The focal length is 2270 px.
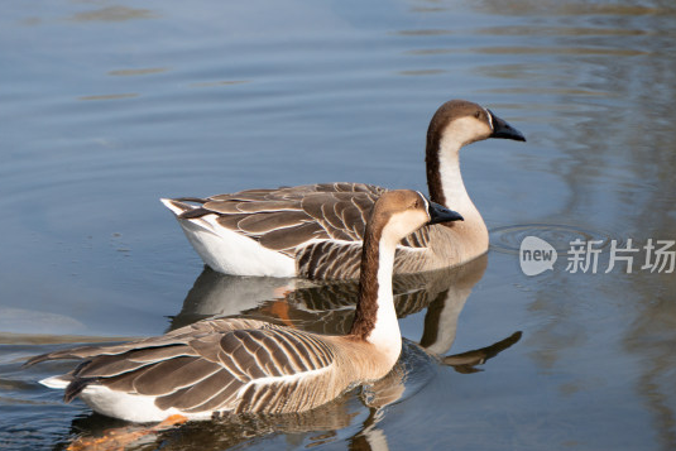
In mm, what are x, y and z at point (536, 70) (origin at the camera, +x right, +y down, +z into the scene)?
(2387, -1870, 27422)

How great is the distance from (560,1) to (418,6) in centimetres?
197

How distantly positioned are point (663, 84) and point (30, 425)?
13.8 meters

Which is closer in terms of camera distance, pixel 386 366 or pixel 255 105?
pixel 386 366

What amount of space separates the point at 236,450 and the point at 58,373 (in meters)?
2.26

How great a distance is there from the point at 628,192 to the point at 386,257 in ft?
19.1

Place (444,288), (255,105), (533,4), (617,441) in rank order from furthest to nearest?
(533,4) > (255,105) > (444,288) > (617,441)

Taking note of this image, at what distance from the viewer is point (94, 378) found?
1298 centimetres

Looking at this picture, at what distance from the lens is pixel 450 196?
67.6 feet

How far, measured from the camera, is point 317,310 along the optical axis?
60.8 feet

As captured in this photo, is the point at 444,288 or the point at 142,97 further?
the point at 142,97

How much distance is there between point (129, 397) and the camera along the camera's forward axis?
13.2m

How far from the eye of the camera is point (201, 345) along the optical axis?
13.9 metres

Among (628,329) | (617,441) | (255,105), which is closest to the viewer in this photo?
(617,441)

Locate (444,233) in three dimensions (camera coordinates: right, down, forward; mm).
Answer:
(915, 65, 19600)

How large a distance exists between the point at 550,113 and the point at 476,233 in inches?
215

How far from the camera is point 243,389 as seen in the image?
13.8 meters

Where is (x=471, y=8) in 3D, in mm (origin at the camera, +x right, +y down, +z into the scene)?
(1853, -3007, 31522)

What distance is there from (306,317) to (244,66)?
33.1 ft

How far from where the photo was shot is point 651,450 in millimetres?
12786

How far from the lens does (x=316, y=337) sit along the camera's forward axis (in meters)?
14.8

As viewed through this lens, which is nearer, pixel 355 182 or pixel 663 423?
pixel 663 423

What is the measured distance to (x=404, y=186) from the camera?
21.9m
